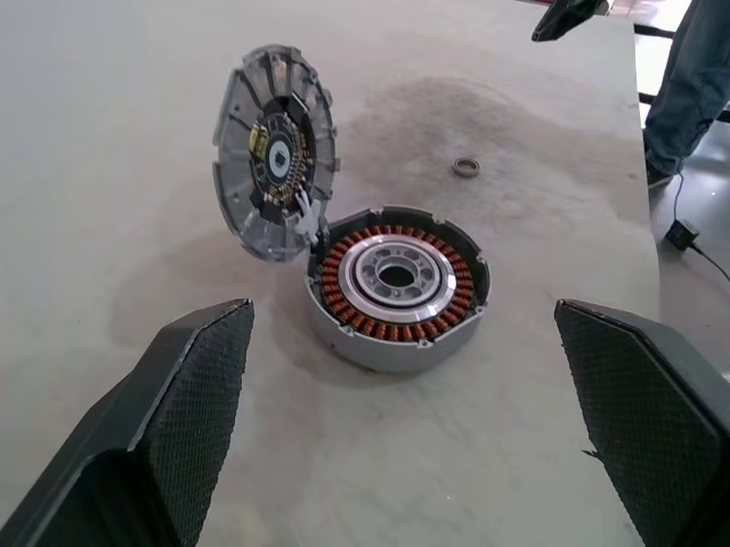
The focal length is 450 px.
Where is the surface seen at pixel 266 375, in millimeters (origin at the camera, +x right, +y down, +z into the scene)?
(-47, 47, 208)

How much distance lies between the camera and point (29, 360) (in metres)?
0.205

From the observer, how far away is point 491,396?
0.681ft

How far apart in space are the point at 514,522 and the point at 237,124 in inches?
7.13

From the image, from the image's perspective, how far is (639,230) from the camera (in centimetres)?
29.6

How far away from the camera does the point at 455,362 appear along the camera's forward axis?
218 mm

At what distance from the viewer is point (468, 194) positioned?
0.308 metres

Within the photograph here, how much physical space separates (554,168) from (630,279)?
113mm

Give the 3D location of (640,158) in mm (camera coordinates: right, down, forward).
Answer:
(219, -93, 359)

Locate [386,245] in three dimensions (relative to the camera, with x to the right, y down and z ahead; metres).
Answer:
(0.009, -0.015, 0.231)

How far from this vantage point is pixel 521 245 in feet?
0.909

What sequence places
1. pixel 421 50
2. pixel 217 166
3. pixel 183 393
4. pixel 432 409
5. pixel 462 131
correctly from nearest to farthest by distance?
1. pixel 183 393
2. pixel 217 166
3. pixel 432 409
4. pixel 462 131
5. pixel 421 50

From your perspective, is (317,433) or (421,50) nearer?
(317,433)

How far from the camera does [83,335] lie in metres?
0.215

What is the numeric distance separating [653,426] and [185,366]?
7.4 centimetres

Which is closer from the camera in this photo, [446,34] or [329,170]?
[329,170]

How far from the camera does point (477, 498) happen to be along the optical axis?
0.176 m

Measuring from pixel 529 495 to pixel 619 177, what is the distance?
26.0 centimetres

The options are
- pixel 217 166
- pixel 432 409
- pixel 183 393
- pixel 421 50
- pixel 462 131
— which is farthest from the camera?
pixel 421 50

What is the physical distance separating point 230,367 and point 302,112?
0.464 feet

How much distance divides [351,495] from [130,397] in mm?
133

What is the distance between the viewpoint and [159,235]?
0.860 feet

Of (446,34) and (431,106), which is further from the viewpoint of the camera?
(446,34)
